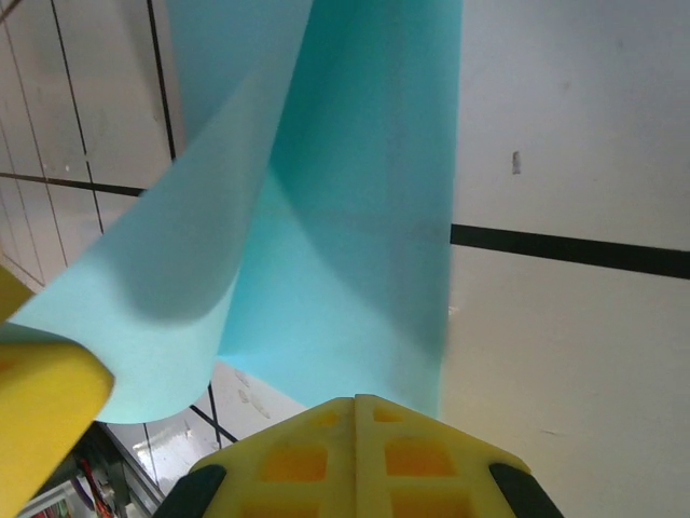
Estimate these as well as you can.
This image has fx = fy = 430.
Question: How far back from the lens is the point at <234, 413>? Roughly is fine. Answer in a sentence.
Answer: The camera is separated from the point at <234, 413> by 17 cm.

Question: In this picture, how far from the camera is the point at <143, 466>? Roughly is fine. Answer in a sentence.
Answer: From the lens, the point at <143, 466> is about 29 cm away.

Question: Is the teal sheet @ <345, 216> less than 4 cm from the camera?
Answer: Nope.

